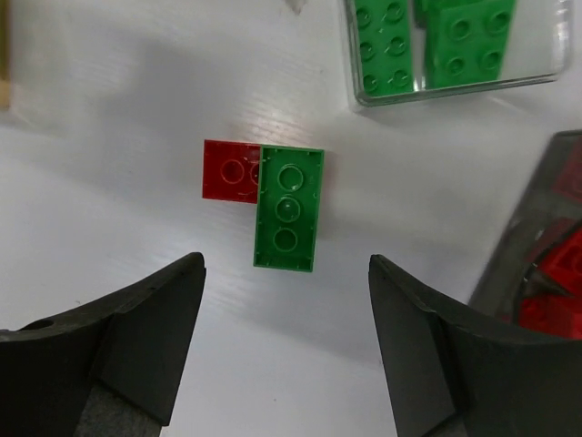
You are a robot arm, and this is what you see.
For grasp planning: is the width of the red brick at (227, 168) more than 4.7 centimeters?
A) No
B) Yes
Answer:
A) No
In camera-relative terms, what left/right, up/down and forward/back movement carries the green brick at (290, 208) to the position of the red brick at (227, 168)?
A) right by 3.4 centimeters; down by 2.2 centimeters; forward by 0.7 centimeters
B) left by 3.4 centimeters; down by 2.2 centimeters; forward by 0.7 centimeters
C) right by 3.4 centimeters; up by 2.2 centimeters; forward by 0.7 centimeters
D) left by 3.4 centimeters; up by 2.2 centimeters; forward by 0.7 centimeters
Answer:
D) left by 3.4 centimeters; up by 2.2 centimeters; forward by 0.7 centimeters
